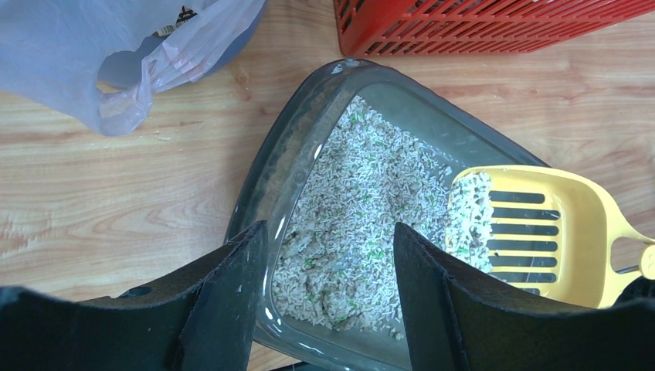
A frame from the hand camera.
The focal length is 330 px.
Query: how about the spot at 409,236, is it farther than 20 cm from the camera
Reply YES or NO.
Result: NO.
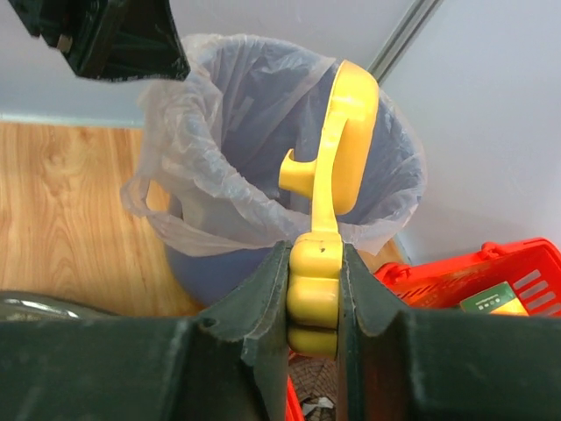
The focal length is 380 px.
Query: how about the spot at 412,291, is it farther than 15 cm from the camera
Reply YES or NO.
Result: YES.
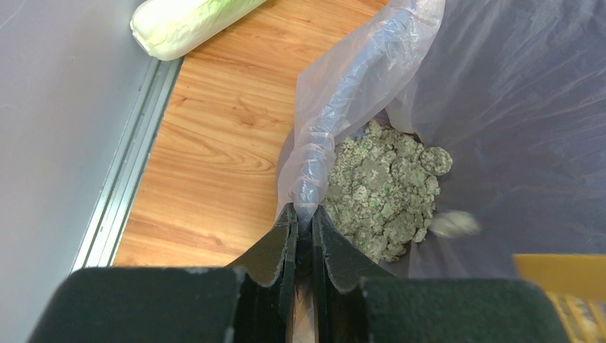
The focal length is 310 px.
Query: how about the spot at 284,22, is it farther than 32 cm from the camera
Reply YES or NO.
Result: YES.
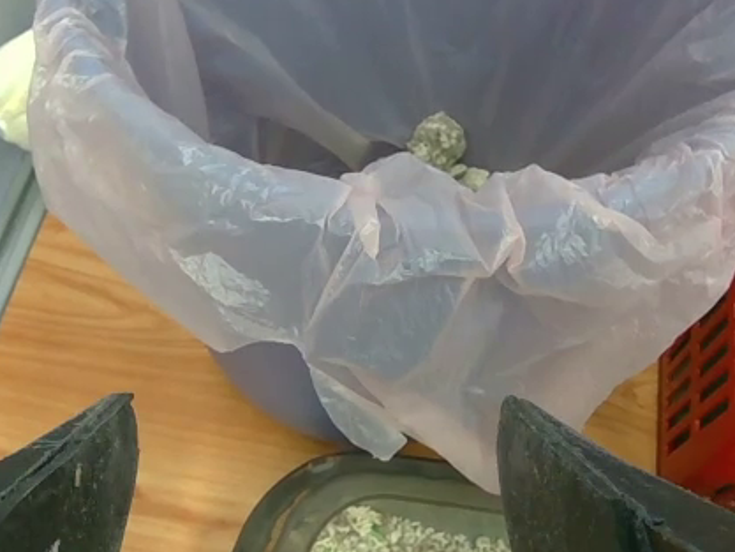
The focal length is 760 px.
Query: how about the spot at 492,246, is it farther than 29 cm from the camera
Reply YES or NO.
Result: NO.
